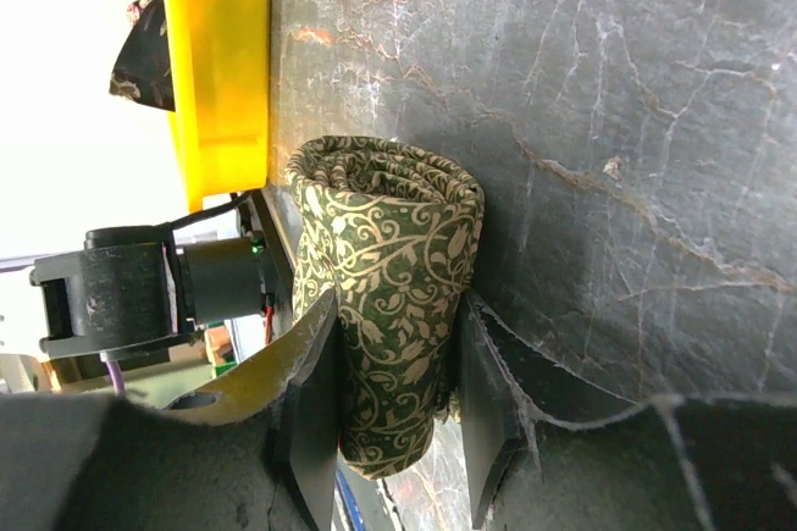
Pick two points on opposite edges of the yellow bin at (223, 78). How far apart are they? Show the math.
Physical size ≈ 6.2 cm
Opposite edges: (172, 78), (267, 78)
Size in the image = 267 − 172 = 95 px
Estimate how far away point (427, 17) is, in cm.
16.6
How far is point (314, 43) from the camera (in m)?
0.268
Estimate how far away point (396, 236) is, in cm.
11.2
